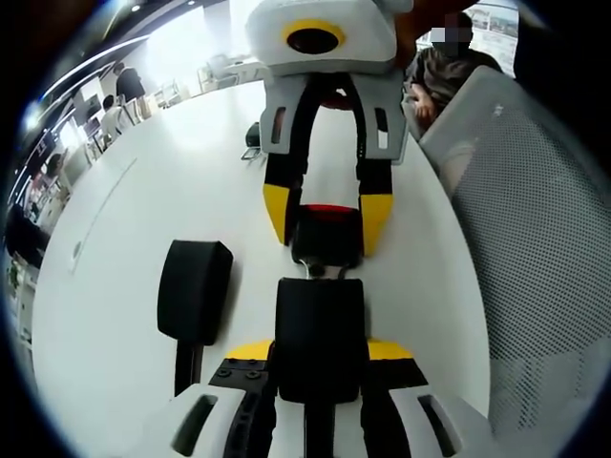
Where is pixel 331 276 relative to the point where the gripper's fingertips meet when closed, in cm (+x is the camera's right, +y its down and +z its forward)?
(0.8, -3.5, 2.6)

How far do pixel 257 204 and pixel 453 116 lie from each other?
10.88 inches

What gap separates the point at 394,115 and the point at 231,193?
170mm

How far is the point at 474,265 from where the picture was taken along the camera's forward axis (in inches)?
6.82

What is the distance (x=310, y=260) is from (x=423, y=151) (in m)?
0.25

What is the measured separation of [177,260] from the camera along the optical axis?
118 mm

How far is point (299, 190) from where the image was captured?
0.480 feet

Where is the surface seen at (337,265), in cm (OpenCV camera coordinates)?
(1.6, 1.6, 14.0)

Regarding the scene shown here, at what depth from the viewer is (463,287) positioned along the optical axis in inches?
5.41

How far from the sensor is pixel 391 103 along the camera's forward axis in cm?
9.7

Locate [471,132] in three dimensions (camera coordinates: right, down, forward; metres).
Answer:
(0.194, -0.138, 0.166)

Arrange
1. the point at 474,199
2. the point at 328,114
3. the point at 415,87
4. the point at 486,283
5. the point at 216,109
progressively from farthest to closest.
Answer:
the point at 415,87, the point at 216,109, the point at 328,114, the point at 474,199, the point at 486,283

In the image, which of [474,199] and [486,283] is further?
[474,199]

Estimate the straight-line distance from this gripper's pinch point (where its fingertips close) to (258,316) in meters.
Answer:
0.05

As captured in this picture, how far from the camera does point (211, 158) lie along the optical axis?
23.7 cm

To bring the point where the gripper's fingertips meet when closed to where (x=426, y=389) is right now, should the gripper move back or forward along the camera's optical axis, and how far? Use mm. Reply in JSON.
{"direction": "back", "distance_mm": 63}

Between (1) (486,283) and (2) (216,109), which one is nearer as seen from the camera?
(1) (486,283)

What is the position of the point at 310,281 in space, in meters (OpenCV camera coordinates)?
(-0.002, 0.021, 0.110)

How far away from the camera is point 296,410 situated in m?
0.10

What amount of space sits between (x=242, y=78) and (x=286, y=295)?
237.3 centimetres

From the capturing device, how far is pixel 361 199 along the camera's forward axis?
128mm

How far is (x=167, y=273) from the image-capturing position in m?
0.11

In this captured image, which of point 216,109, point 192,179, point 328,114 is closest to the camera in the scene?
point 192,179

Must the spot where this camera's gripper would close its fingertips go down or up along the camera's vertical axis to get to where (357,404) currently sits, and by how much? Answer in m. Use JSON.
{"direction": "down", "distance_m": 0.045}

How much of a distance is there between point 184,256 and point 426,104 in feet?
3.05

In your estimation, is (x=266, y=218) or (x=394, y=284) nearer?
(x=394, y=284)

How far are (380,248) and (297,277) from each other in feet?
0.23
